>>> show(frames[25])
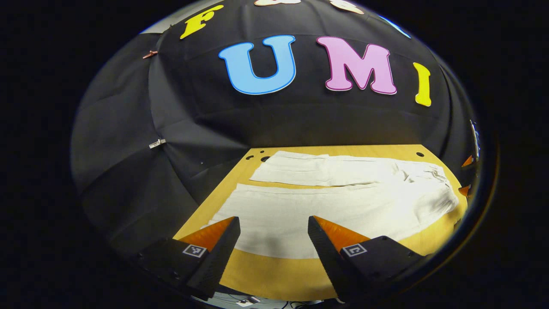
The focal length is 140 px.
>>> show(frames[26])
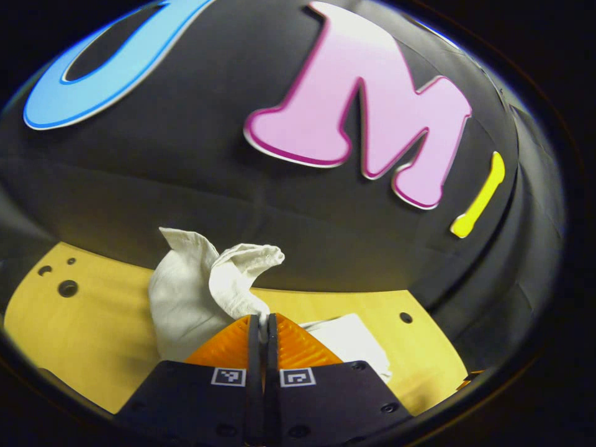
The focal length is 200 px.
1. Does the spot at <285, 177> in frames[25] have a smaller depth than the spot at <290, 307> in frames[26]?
no
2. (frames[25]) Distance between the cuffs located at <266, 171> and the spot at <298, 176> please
13.5 cm
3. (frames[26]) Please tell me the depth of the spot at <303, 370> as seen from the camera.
6.2 cm
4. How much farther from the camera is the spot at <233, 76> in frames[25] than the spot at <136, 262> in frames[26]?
15.5 cm
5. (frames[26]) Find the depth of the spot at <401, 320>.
45.8 cm
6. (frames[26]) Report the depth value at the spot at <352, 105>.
17.8 cm
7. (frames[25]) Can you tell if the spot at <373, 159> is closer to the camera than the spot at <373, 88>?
no
